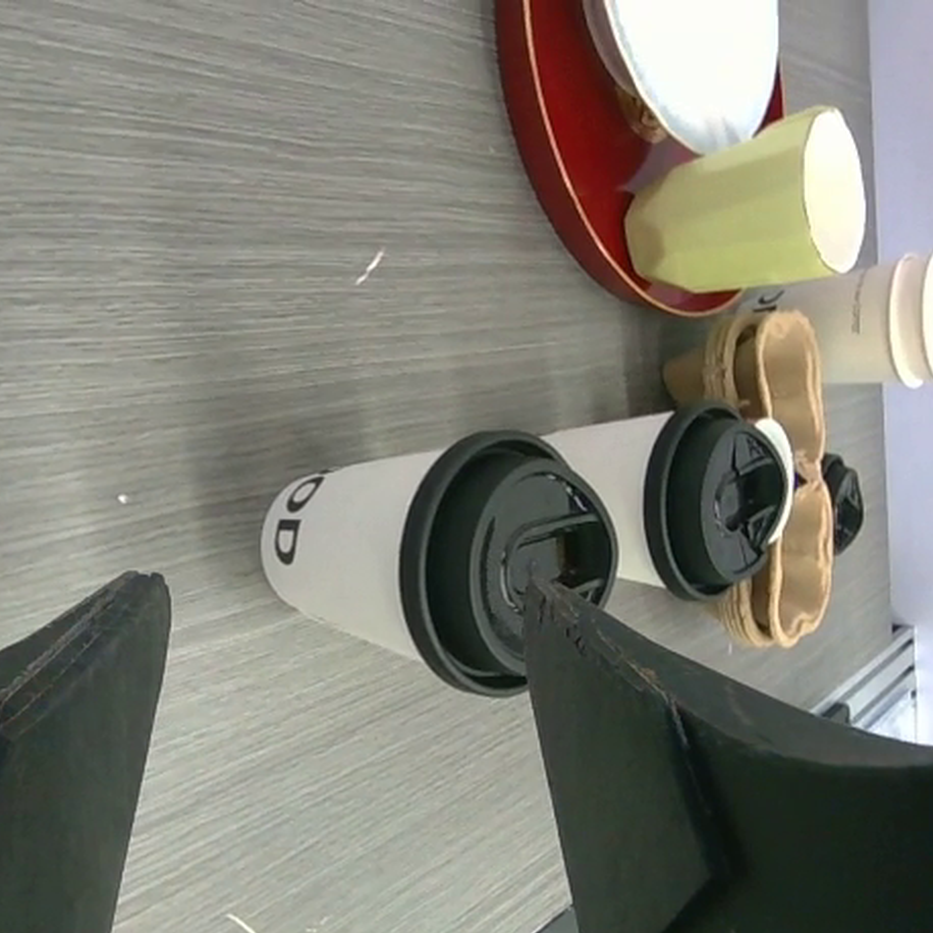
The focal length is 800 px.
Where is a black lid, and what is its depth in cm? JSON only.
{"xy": [718, 483], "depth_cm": 33.7}
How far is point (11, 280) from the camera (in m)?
0.269
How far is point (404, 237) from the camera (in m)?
0.383
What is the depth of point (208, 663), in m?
0.319
